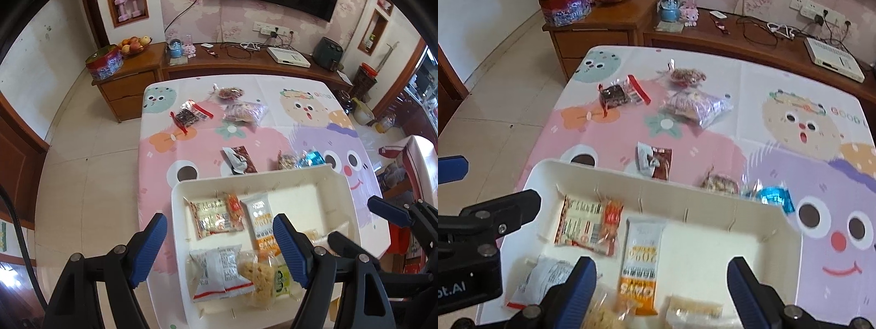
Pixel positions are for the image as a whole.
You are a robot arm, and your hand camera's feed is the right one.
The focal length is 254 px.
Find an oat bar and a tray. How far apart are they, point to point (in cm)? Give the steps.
Oat bar: pixel (640, 262), depth ≈ 29.5 cm
Tray: pixel (779, 241), depth ≈ 27.8 cm
Difference in the image plane ≈ 16.9 cm
Depth difference = 29.5 - 27.8 = 1.7 cm
Total distance = √(difference in the image plane² + depth difference²) = √(16.9² + 1.7²) = 17.0 cm
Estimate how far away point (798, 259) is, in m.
0.224
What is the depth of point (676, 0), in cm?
99.5
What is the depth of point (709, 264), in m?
0.309
